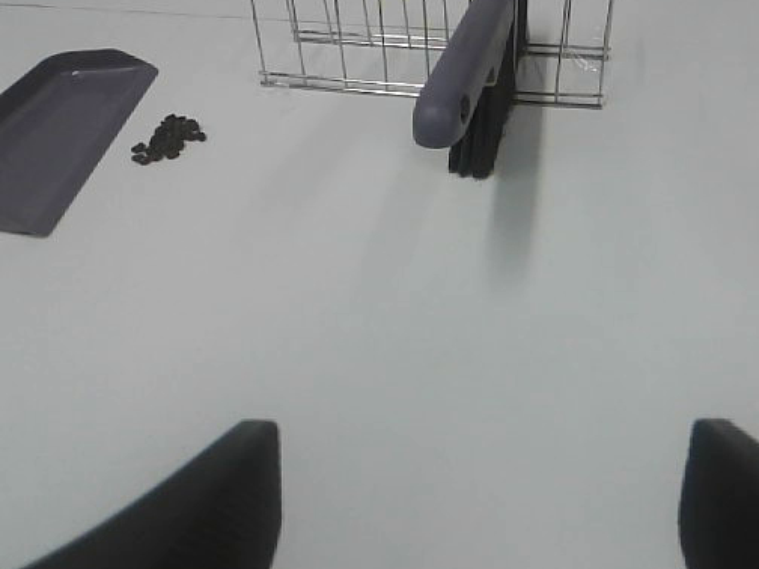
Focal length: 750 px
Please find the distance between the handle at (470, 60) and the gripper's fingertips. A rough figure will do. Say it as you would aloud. fourteen inches
